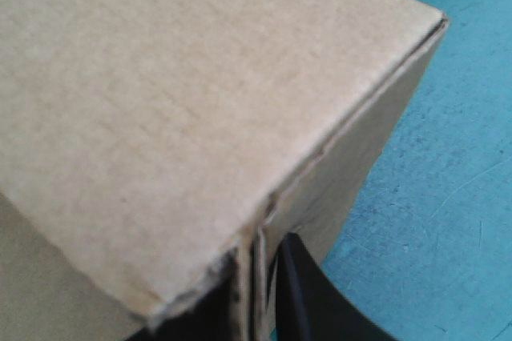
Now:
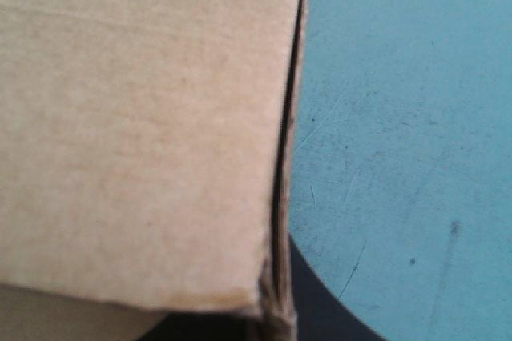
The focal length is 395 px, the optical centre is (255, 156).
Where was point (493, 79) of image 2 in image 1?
out of view
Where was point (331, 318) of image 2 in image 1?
on the gripper
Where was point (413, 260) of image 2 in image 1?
out of view
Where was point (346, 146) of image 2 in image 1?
out of view
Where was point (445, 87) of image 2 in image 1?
out of view
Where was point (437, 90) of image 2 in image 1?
out of view
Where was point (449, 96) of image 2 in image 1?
out of view
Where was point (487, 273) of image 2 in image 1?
out of view
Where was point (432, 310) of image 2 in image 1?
out of view
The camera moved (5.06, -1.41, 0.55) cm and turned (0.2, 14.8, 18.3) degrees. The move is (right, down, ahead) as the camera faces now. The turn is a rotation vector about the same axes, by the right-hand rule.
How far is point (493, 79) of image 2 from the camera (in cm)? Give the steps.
Match in image 1: out of view, so can't triangulate
Estimated depth ≈ 30.5 cm
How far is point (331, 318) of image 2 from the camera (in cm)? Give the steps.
Match in image 1: it moves with the camera, so can't triangulate
Estimated depth ≈ 7.6 cm
